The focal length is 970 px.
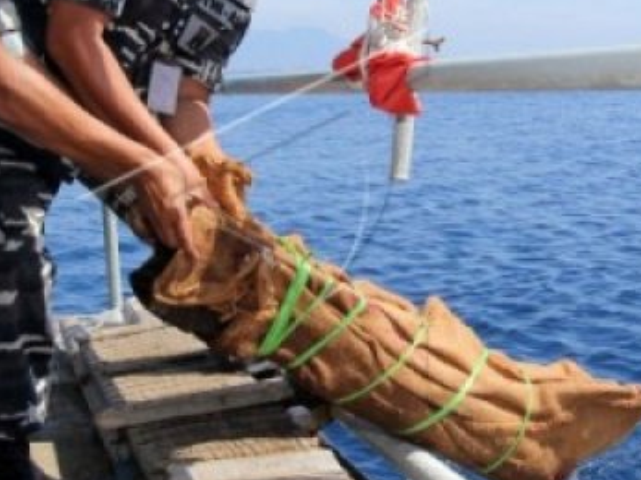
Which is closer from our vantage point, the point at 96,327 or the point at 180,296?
the point at 180,296

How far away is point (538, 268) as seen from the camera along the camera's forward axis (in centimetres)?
1376

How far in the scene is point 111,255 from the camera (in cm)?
513

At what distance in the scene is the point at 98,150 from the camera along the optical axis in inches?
93.2

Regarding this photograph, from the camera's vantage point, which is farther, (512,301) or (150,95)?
(512,301)

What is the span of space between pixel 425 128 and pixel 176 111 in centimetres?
3230

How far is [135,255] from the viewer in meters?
16.1

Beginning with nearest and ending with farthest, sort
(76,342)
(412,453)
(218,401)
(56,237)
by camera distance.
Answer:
(412,453), (218,401), (76,342), (56,237)

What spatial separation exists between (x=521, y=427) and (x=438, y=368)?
347 millimetres

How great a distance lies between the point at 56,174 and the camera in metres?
2.97

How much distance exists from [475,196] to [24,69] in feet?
61.0

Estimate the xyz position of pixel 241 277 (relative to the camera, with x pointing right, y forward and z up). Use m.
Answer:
(-0.24, 2.94, -0.11)

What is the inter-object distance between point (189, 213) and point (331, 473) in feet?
2.85

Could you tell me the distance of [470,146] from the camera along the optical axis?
3197 centimetres

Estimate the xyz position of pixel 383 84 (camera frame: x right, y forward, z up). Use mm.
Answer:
(191, 2987, 484)

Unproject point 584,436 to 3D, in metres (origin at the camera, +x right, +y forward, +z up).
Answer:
(0.86, 3.26, -0.64)

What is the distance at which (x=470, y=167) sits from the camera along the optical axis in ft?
85.5

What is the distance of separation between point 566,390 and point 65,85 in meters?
1.86

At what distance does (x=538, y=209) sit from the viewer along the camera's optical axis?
18.7m

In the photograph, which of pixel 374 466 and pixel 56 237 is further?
pixel 56 237

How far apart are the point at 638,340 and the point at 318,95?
7.66 meters

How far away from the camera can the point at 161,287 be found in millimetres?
2875

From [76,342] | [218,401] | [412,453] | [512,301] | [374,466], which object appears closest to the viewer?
[412,453]
